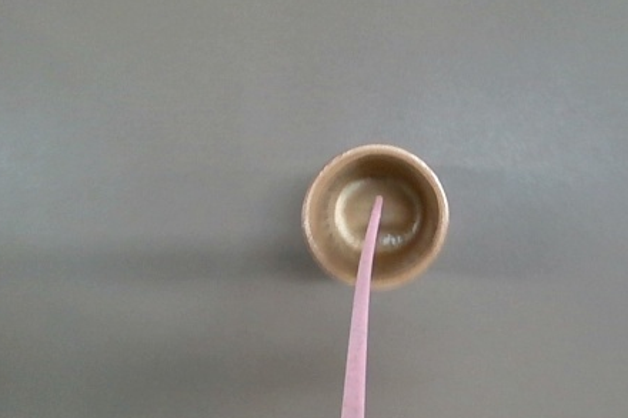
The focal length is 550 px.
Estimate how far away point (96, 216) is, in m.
0.43
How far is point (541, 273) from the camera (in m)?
0.44
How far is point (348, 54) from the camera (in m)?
0.42
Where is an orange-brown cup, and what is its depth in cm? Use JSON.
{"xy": [401, 226], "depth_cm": 42.3}
